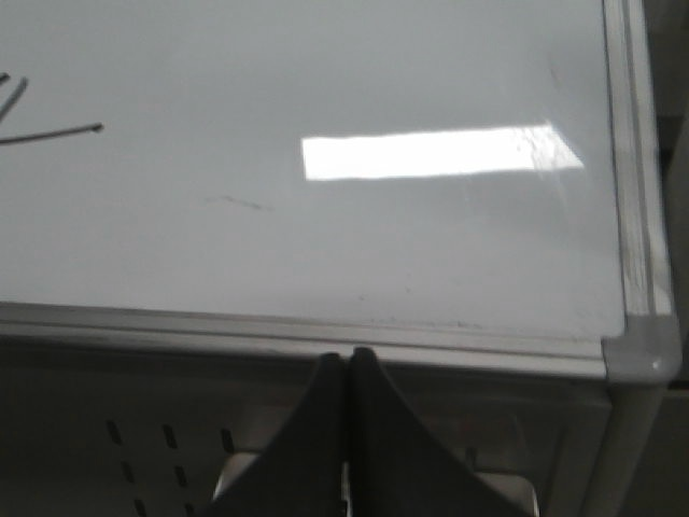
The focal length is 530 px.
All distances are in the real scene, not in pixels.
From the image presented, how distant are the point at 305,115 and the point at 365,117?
0.106ft

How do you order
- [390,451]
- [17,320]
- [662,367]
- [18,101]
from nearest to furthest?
[390,451] < [662,367] < [17,320] < [18,101]

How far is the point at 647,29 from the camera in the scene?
290 millimetres

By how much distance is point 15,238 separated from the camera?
27.5 cm

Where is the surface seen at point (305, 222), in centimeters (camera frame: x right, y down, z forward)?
(-2.2, -1.3, 26.5)

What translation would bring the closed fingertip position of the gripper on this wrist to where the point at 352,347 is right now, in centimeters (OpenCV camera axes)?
(0.1, 1.4, 12.5)

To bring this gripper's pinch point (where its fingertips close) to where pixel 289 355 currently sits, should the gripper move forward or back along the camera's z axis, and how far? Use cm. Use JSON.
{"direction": "forward", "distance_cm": 12.8}

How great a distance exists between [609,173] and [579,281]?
0.191 feet

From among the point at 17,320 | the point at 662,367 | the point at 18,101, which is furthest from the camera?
the point at 18,101

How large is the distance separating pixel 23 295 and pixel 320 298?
149 millimetres

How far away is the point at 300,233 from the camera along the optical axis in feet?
0.86

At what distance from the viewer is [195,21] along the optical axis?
11.99 inches

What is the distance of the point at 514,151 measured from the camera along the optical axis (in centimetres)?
26.9

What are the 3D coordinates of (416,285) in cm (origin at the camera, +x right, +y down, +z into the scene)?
(3.2, 1.8, 25.2)

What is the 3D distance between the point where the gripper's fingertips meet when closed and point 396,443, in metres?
0.04

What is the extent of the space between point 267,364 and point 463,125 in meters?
0.16

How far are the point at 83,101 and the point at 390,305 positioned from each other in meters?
0.20

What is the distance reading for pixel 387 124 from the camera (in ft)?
0.91

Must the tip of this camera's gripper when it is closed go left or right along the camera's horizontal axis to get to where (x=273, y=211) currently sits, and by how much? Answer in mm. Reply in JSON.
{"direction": "left", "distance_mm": 39}

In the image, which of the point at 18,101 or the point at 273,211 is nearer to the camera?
the point at 273,211

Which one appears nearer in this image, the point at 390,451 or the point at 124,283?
the point at 390,451

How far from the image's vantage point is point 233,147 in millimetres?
281

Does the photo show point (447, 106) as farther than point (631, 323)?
Yes

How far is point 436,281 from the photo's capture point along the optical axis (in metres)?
0.25

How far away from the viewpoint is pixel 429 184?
0.874ft

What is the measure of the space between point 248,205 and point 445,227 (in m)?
0.10

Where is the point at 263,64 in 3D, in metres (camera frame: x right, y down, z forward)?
(-0.048, -0.101, 0.293)
